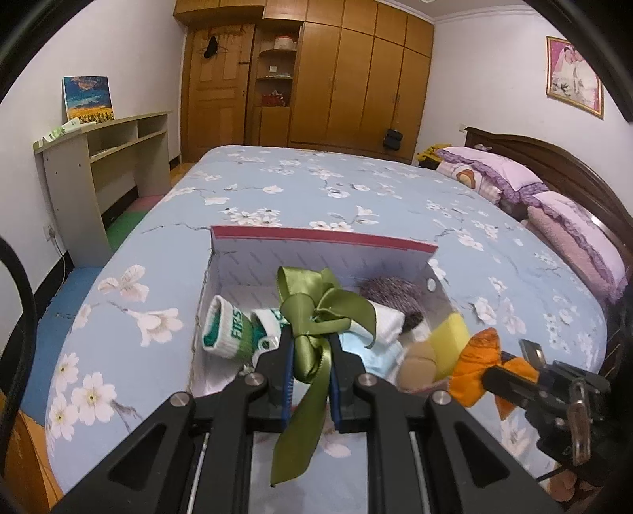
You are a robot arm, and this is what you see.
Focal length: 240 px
Which object has the greater depth, the point at <437, 204> or the point at <205, 206>?
The point at <437, 204>.
Please report the distance between the lens and the point at <298, 449>. [m]
0.083m.
whether the point at <115, 339> is farther from the viewer than the point at <410, 143>
True or false?
False.
what is distance of the point at <192, 354> to the camera
[m]
0.178m.
Tell me if the point at <362, 166> is nearer to the camera than 0.7m. True or false?
False.
Please estimate how far the point at <205, 206> lies from the point at <362, 166>. [m]
0.855m.
Estimate how far the point at <192, 354> lies from the point at <410, 143> in the physical scene. [m]
3.318m.
